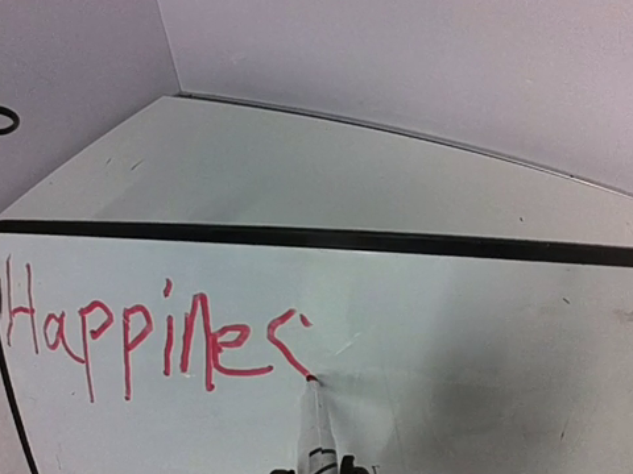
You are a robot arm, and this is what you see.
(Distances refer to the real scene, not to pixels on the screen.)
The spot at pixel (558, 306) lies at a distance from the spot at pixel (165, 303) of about 12.9 centimeters.
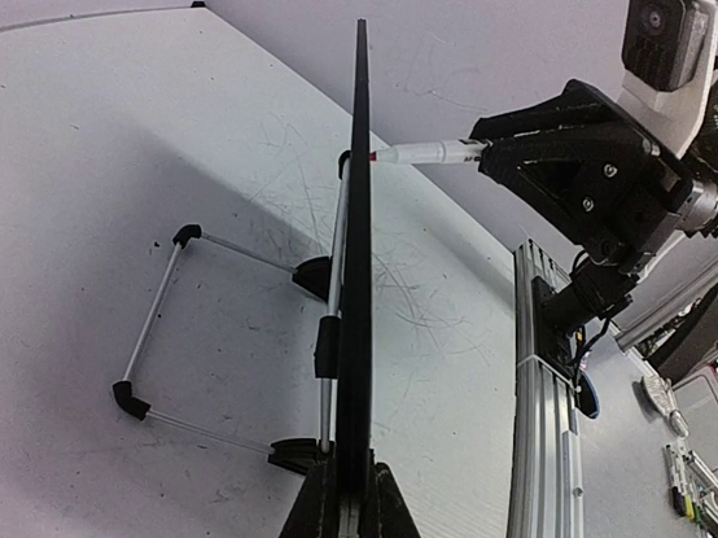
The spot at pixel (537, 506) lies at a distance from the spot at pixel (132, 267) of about 40.2 centimeters.
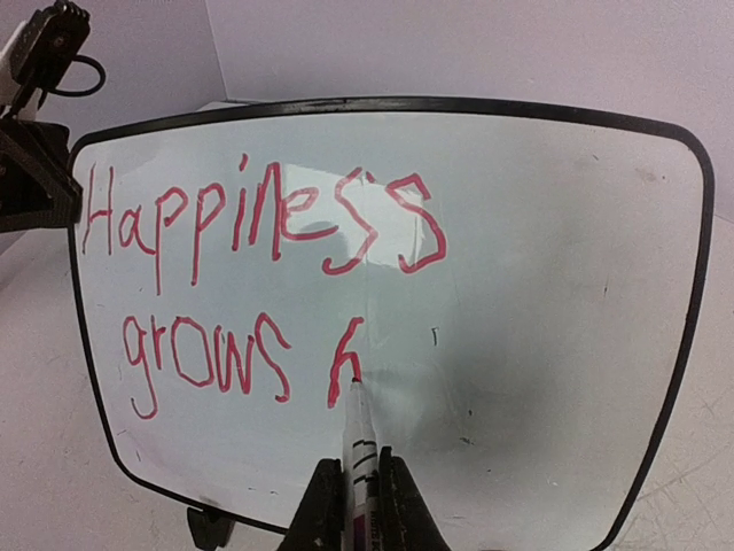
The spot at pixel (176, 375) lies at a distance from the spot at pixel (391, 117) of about 15.0 centimeters.
